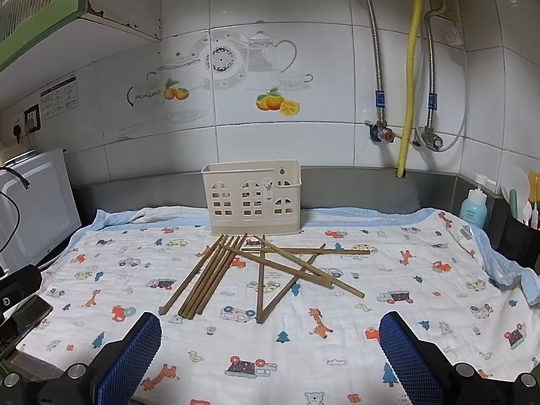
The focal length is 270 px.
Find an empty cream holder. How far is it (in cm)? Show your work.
Pixel: (252, 197)
Opposite edges: (206, 200), (300, 197)
Size in pixels = √((300 − 206)² + (200 − 197)²) = 94 px
Physical size ≈ 19.1 cm
Distance = focal length × physical size ÷ size in pixels = 270 × 19.1 ÷ 94 = 54.9 cm
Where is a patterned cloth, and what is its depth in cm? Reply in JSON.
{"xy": [312, 362], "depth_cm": 28.6}
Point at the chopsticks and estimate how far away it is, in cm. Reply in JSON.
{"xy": [261, 280], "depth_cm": 42.4}
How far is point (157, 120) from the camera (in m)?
0.58
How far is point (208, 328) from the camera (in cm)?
34.1
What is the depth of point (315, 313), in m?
0.36
